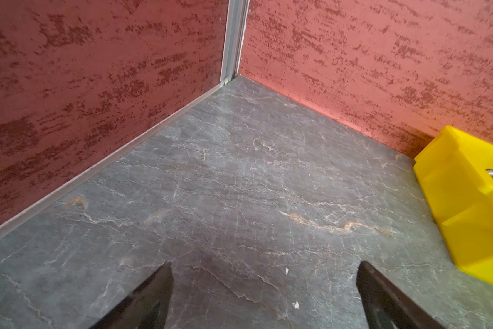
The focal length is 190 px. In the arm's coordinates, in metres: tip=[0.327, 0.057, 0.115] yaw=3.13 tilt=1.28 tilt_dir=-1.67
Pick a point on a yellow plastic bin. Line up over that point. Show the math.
Yellow plastic bin: at (487, 230)
Spot straight below the gripper: (230, 315)
Gap right in the image: about 0.315 m
Gap up in the image: about 0.088 m
Image right, in the arm's axes = (cos(yaw), sin(yaw)) = (cos(3.13), sin(3.13)) = (-1.000, 0.012)
Image up, in the arm's axes = (-sin(yaw), cos(yaw)) = (-0.012, -1.000)
Move = gap right * image right + gap up * image up = 0.315 * (-1.000, 0.012) + 0.088 * (-0.012, -1.000) = (-0.316, -0.084) m
Target = tip + move = (0.327, 0.057) + (-0.316, -0.084) = (0.011, -0.027) m
Distance to move = sqrt((-0.316)^2 + (-0.084)^2) = 0.327 m
Lined up before moving (within 0.02 m)? 0.327 >= 0.02, so no
